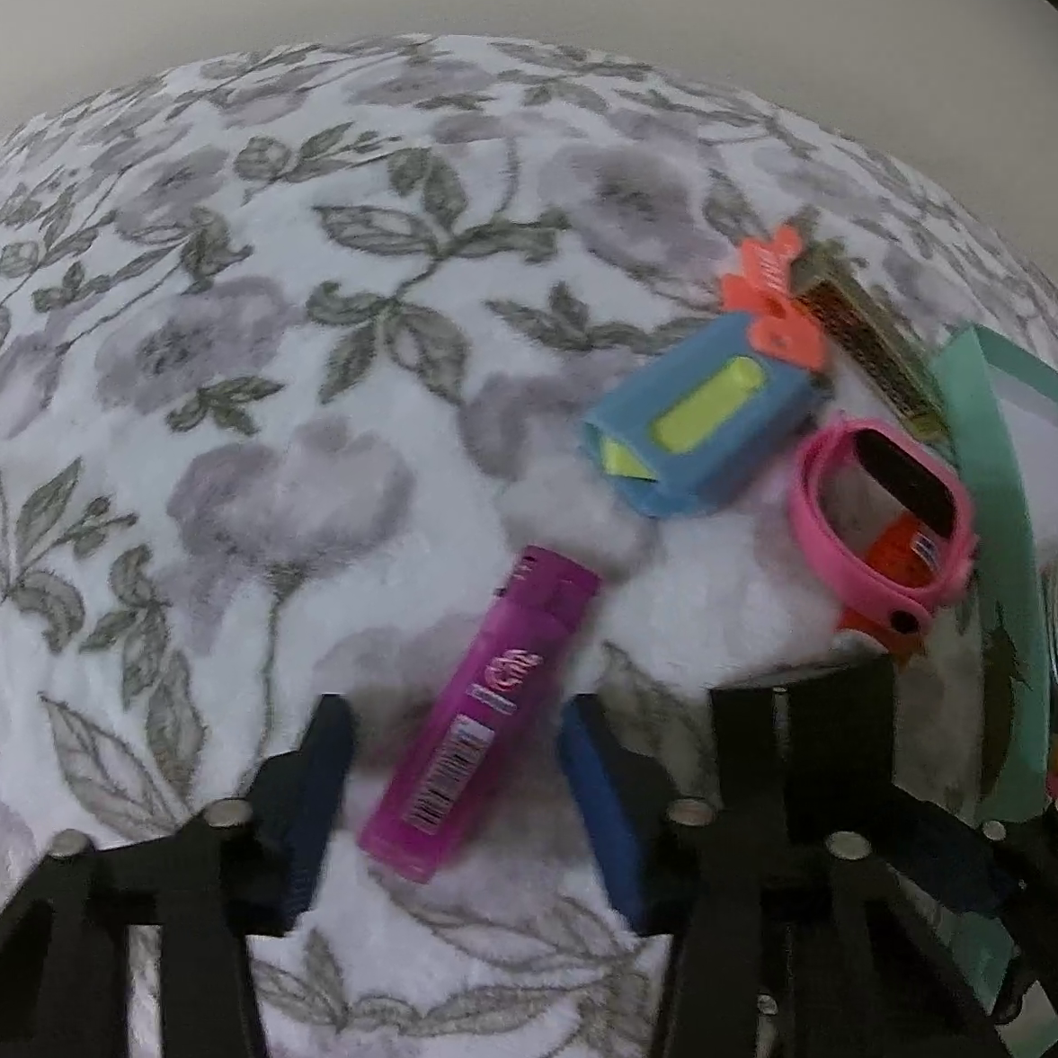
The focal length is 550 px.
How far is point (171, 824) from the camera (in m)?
0.117
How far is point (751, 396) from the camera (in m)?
0.125
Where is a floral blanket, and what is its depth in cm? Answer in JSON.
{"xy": [187, 427], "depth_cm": 14.8}
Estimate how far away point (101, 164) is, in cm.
20.9
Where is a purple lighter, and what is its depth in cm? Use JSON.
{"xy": [502, 682], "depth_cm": 11.5}
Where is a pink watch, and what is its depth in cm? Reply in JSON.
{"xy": [921, 484], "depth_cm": 10.7}
